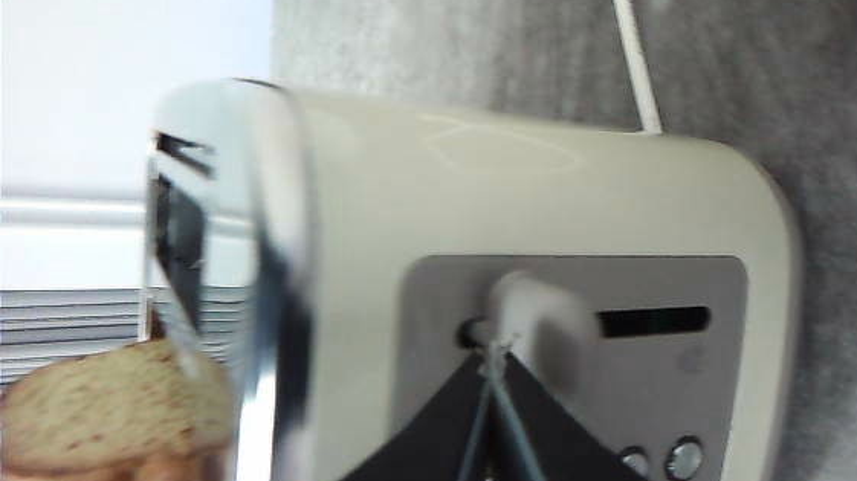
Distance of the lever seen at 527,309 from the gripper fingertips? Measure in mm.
23 millimetres away.
